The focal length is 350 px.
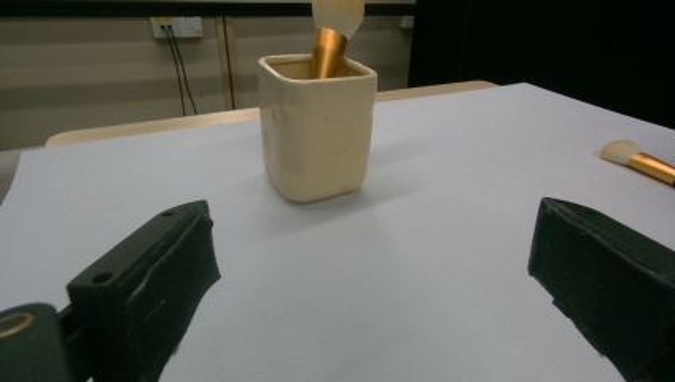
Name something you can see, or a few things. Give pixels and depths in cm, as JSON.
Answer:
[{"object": "cup", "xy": [317, 126], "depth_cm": 26.2}]

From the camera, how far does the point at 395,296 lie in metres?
0.23

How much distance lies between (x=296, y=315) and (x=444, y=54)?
59.68 inches

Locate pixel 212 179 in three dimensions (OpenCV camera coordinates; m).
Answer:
(-0.121, -0.012, 0.333)

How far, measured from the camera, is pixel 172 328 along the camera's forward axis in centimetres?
7.1

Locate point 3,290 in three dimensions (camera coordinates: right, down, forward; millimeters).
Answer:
(-208, 62, 214)

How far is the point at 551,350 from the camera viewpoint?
0.20 meters

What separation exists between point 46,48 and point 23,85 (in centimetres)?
14.4

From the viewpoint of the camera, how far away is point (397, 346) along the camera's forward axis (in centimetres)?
19.6

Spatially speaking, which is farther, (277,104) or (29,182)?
(29,182)

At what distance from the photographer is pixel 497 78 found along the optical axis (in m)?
1.36

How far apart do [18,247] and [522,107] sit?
25.40 inches

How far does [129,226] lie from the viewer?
0.27m

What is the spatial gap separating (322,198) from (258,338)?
13.9 cm

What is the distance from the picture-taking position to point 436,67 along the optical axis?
1509 mm

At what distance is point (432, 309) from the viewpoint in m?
0.22

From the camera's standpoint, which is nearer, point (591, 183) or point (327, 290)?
point (327, 290)

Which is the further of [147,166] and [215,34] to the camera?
[215,34]
